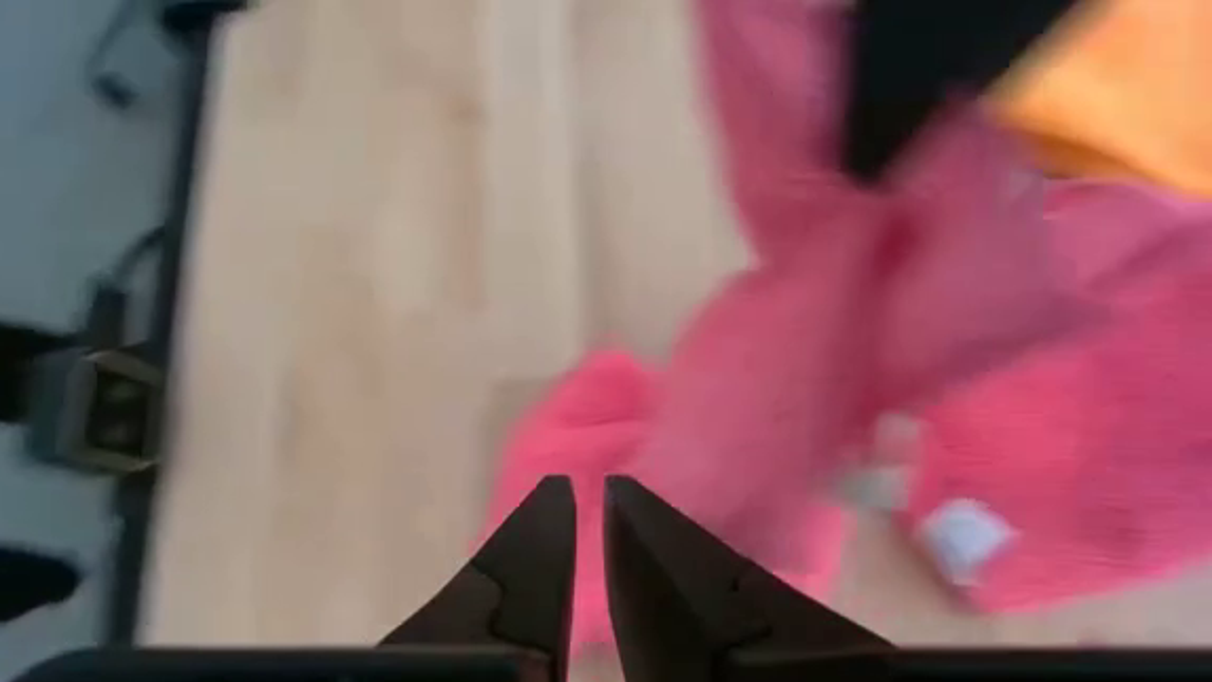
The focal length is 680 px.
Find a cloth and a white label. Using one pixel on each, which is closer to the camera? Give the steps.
Cloth: pixel (1107, 104), depth ~ 26.8 cm
White label: pixel (966, 535), depth ~ 22.7 cm
Comparison: 22.7 < 26.8
Closer: white label
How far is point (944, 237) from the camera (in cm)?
10.3
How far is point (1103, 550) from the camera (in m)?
0.211
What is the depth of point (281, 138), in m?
0.358
